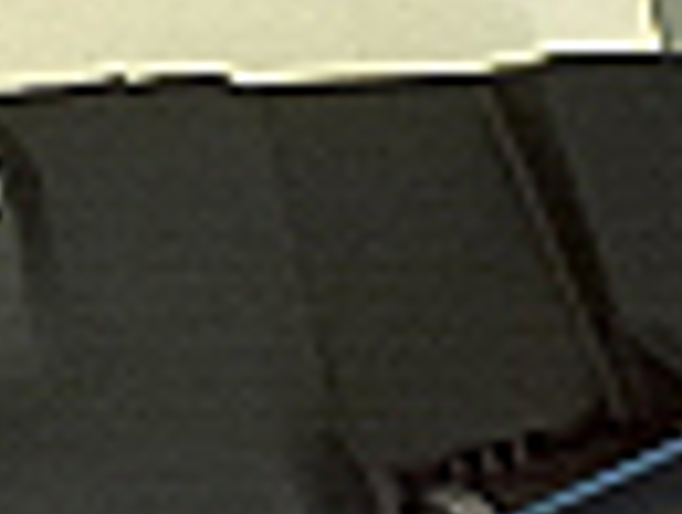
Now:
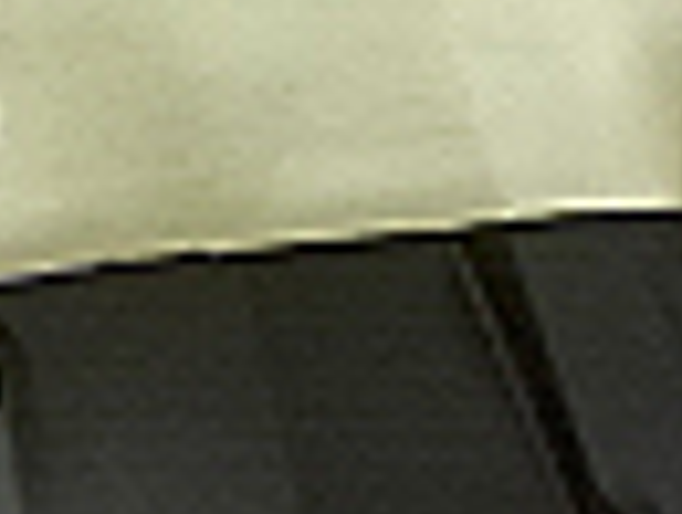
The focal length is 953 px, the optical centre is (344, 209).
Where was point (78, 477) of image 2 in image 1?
[88, 284]
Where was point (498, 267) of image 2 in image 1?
[528, 108]
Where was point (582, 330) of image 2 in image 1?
[612, 168]
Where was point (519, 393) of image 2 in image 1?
[544, 231]
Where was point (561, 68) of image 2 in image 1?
out of view
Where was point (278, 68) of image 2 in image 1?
out of view
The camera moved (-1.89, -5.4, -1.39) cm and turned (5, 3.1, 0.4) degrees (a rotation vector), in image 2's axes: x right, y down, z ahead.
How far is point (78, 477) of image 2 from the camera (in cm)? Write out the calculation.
Match in image 1: (88, 284)
Lens distortion: small
With the camera's turn undone = (88, 284) rotated by (-5, -3.1, -0.4) degrees = (30, 372)
Parallax in y = 372 − 477 = -105 px
Pixels from centre = 372 − 209 = 163 px
Depth = (focal length × move down − pixels from centre × move ahead) / parallax = (953 × (-5.4) − 163 × (-1.39)) / (-105) = (-5146.2 − (-226.57)) / (-105) = -4919.63 / (-105) = 46.9 cm
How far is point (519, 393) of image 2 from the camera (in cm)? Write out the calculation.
Match in image 1: (544, 231)
Lens distortion: small
With the camera's turn undone = (544, 231) rotated by (-5, -3.1, -0.4) degrees = (492, 313)
Parallax in y = 313 − 393 = -80 px
Pixels from centre = 313 − 209 = 104 px
Depth = (focal length × move down − pixels from centre × move ahead) / parallax = (953 × (-5.4) − 104 × (-1.39)) / (-80) = (-5146.2 − (-144.56)) / (-80) = -5001.64 / (-80) = 62.5 cm
